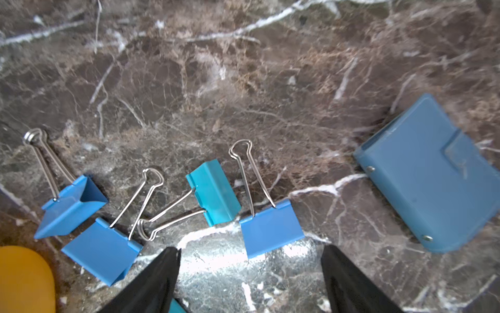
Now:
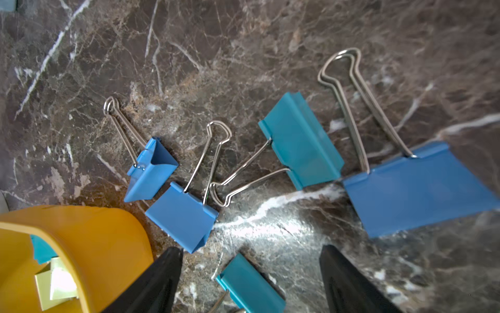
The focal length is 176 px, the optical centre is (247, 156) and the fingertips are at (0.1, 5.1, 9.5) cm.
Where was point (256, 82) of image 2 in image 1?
[188, 146]
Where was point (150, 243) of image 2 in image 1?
[55, 285]
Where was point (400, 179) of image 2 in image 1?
[269, 220]
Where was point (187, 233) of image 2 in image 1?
[107, 267]
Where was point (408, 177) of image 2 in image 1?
[272, 219]
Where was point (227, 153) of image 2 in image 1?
[158, 194]
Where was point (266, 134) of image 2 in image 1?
[190, 184]
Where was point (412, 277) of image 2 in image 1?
[277, 284]
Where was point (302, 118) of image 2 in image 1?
[212, 179]
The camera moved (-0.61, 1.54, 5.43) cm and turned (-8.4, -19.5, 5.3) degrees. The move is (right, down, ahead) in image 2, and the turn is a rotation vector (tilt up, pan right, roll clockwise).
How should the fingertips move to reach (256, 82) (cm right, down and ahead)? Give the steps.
In image 1: (188, 146)
Lens distortion: small, but non-square pixels can throw off triangulation
Depth by eye ≈ 12.2 cm
Right of the camera ≈ 0.6 cm
Down from the camera ≈ -4.8 cm
Offset = (right, down, depth) - fingertips = (0.6, -4.8, 12.2) - (0.1, 5.1, 9.5) = (0.5, -9.9, 2.7) cm
Is that point where the fingertips would close? no
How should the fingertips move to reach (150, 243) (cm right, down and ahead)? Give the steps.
In image 1: (55, 285)
Lens distortion: small, but non-square pixels can throw off triangulation
Depth by eye ≈ 18.7 cm
Right of the camera ≈ -10.4 cm
Down from the camera ≈ 8.6 cm
Offset = (right, down, depth) - fingertips = (-10.4, 8.6, 18.7) - (0.1, 5.1, 9.5) = (-10.5, 3.5, 9.2) cm
Is that point where the fingertips would close? no
